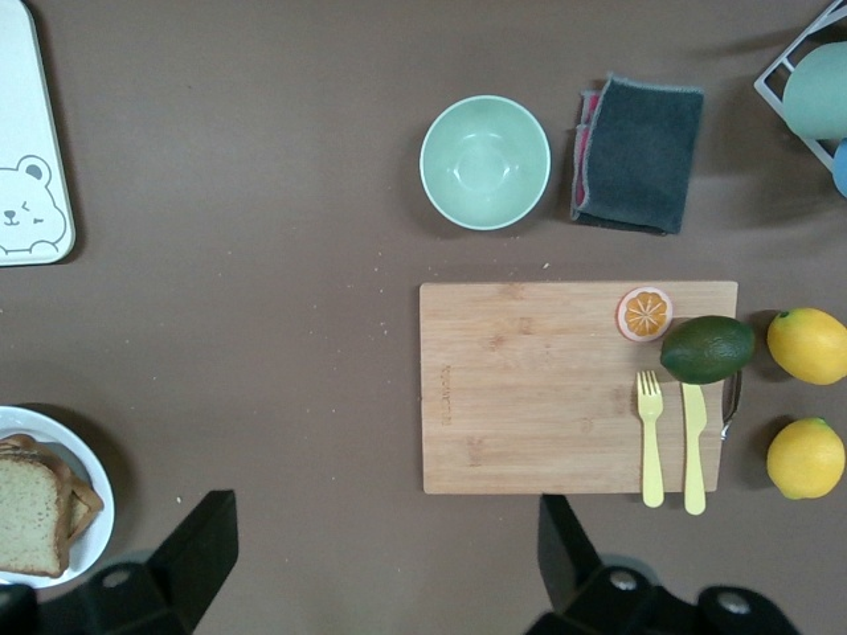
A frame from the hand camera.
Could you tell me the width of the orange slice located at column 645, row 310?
0.055 metres

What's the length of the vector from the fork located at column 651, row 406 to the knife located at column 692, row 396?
0.048 metres

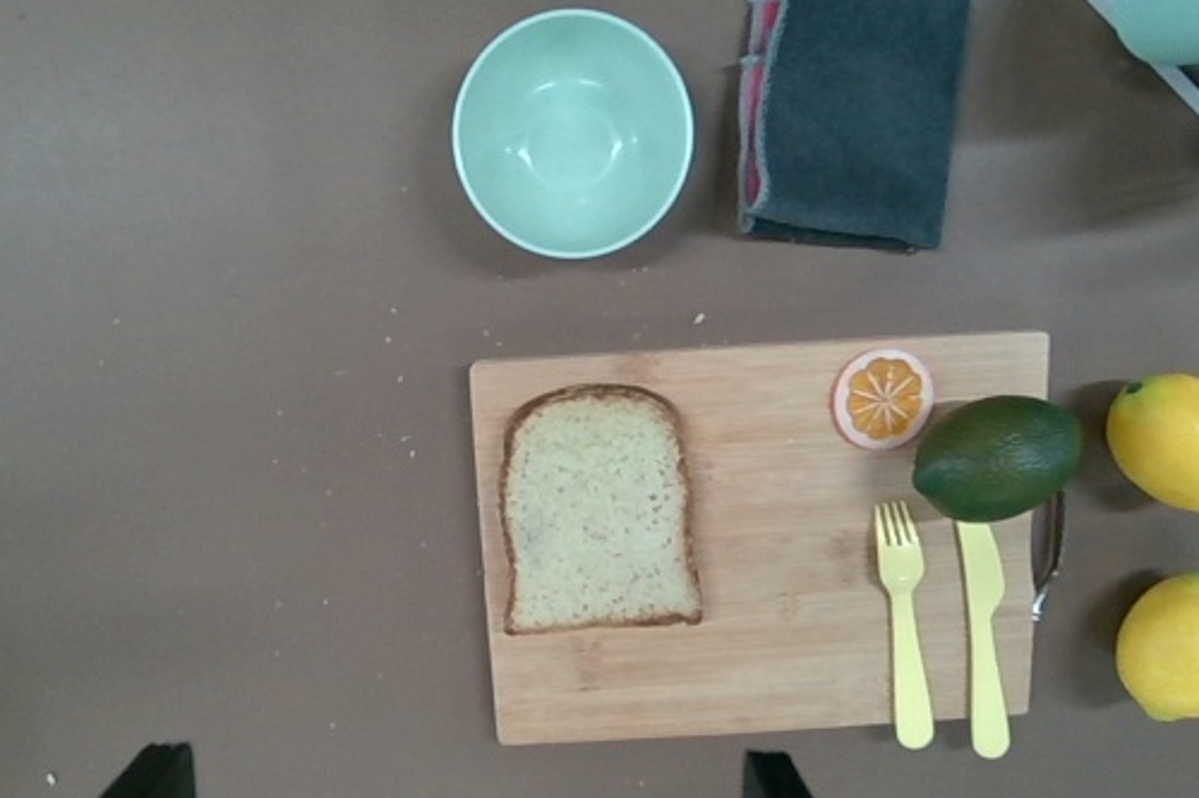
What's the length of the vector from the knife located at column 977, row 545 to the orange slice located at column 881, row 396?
0.108 metres

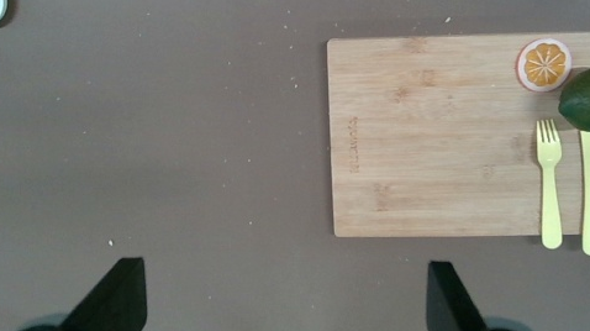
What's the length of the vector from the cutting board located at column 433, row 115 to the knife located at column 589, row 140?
0.174 metres

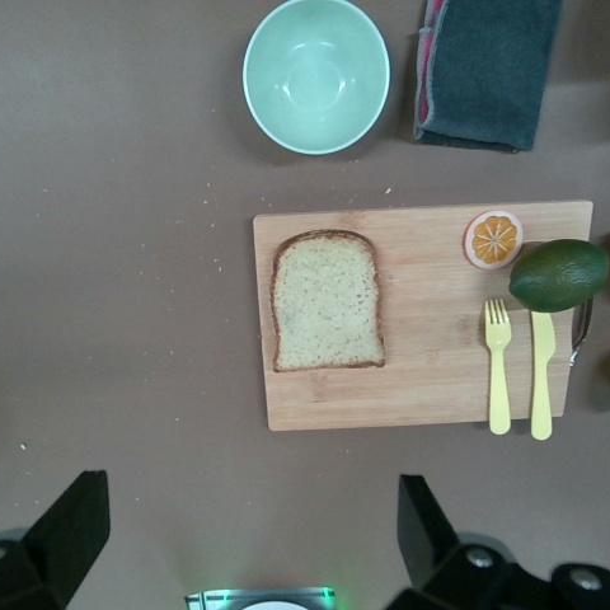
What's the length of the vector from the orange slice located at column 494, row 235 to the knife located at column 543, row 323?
0.110 metres

